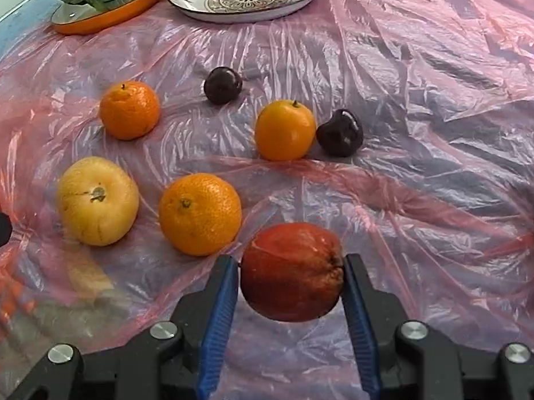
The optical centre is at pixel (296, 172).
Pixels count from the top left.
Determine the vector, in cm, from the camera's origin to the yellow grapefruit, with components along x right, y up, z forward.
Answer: (-10.6, -1.5, 17.6)
